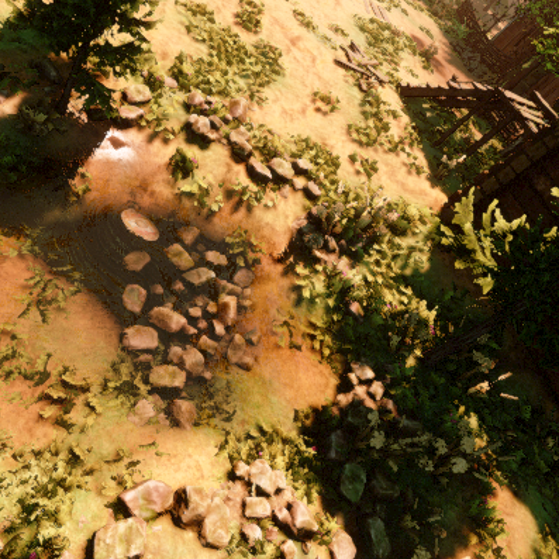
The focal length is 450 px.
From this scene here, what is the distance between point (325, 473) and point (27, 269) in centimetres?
542

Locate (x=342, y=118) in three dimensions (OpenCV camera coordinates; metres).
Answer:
(1.64, -4.25, 11.60)

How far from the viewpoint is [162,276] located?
315 inches

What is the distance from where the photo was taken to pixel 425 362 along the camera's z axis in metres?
8.91

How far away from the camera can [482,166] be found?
45.7ft

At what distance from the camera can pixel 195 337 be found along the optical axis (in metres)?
7.60

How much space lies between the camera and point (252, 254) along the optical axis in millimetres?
8953

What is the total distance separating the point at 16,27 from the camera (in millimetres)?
7498

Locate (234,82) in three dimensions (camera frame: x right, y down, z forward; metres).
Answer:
(-1.07, -4.66, 10.12)

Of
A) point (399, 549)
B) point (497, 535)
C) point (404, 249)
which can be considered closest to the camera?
point (399, 549)

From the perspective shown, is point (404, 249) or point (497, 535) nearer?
point (497, 535)

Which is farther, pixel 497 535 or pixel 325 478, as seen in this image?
pixel 497 535

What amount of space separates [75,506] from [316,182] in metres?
7.47

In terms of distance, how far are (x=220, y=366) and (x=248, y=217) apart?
3.16 meters

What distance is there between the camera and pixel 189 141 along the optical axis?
890 cm

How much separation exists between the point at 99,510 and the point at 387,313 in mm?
5491

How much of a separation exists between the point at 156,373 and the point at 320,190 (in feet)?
18.0

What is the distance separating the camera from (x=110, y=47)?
20.1 feet

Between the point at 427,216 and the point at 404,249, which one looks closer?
the point at 427,216

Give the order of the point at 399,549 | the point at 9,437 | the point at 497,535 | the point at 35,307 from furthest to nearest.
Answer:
the point at 497,535 > the point at 399,549 > the point at 35,307 > the point at 9,437

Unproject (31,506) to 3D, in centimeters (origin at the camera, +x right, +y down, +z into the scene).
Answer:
(-263, 236, 484)

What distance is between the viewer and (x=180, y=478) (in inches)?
230

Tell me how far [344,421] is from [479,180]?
6.43 metres
